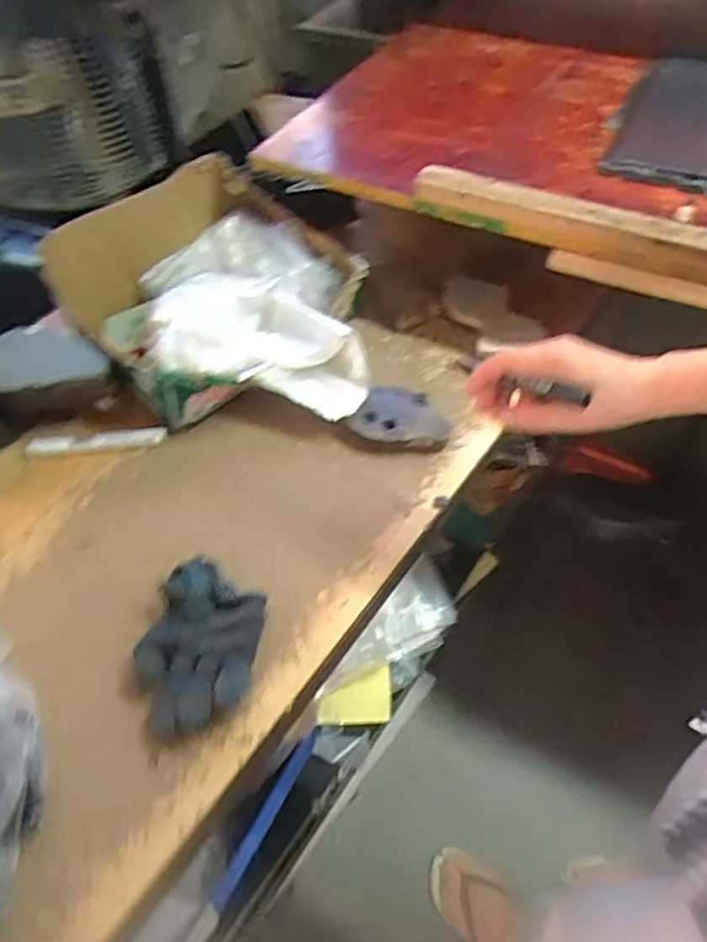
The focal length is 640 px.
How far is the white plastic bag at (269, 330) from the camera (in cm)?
76.9
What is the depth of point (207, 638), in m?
0.528
